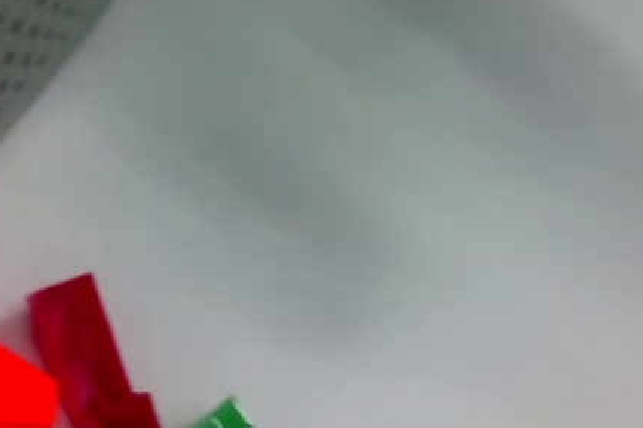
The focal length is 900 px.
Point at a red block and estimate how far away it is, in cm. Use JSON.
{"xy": [113, 418], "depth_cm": 21.1}
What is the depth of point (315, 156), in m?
0.291
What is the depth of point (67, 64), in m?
0.274
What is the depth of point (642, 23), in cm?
41.0
